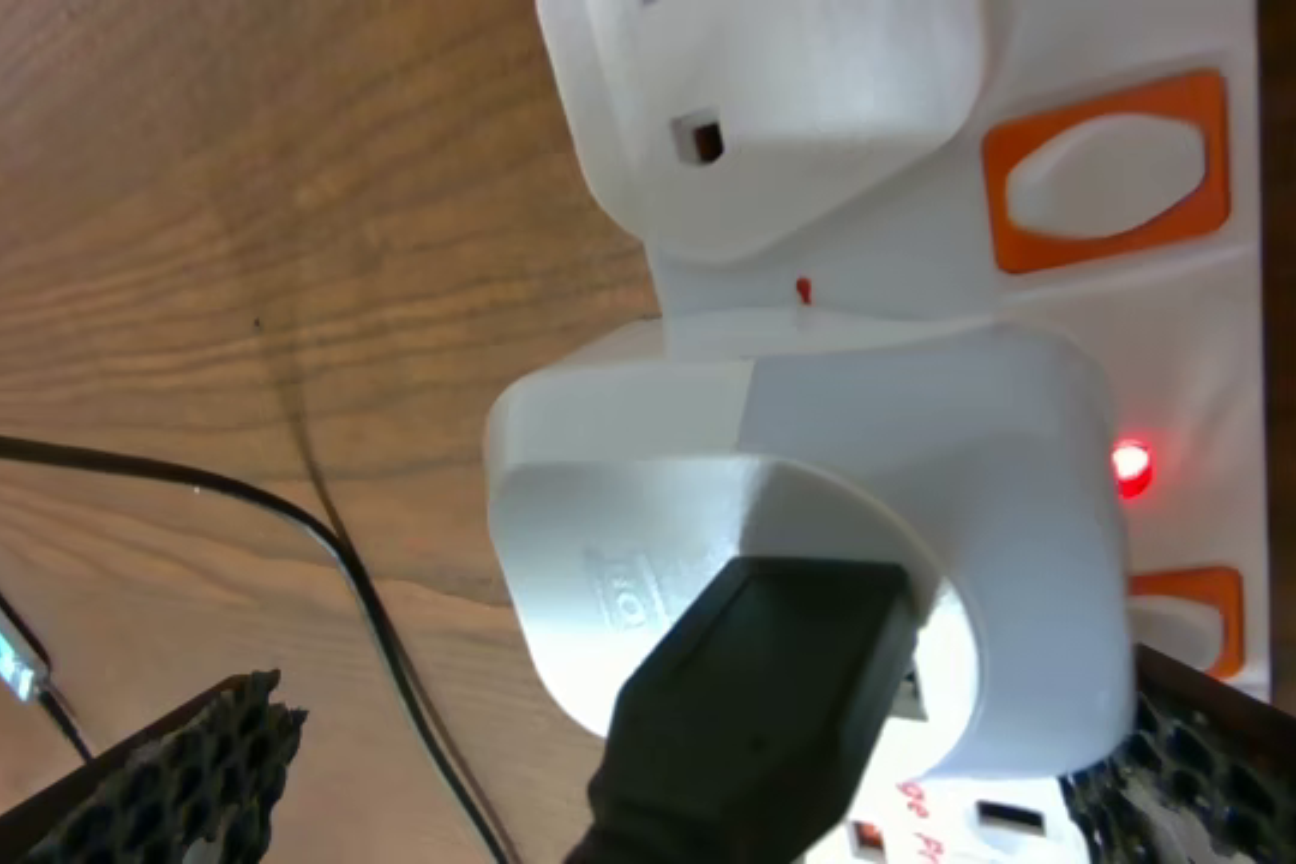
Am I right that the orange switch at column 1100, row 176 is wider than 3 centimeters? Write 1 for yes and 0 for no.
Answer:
0
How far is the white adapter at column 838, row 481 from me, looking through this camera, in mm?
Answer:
65 millimeters
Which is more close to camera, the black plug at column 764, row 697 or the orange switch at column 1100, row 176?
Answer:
the black plug
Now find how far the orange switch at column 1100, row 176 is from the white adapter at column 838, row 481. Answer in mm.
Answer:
43 millimeters
